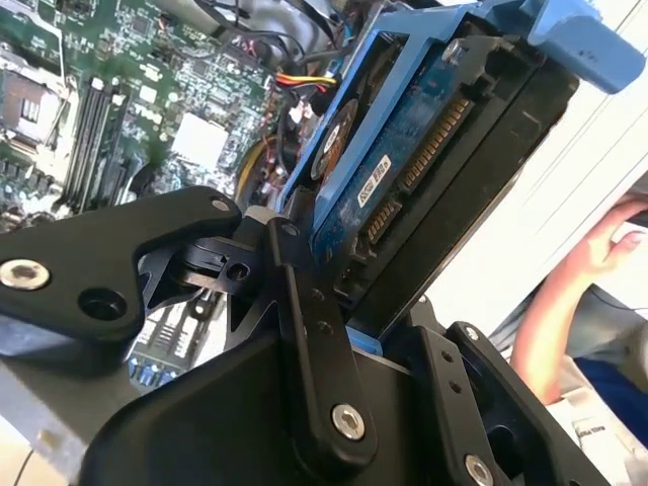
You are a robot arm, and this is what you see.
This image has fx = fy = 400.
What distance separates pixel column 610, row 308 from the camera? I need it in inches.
about 35.1in
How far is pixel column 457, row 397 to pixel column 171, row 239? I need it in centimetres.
about 7.1cm
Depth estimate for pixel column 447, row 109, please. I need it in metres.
about 0.093m
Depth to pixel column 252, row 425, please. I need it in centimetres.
about 6.5cm
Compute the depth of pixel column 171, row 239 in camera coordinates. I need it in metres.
about 0.090m
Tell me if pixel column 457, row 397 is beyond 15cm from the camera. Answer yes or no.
no
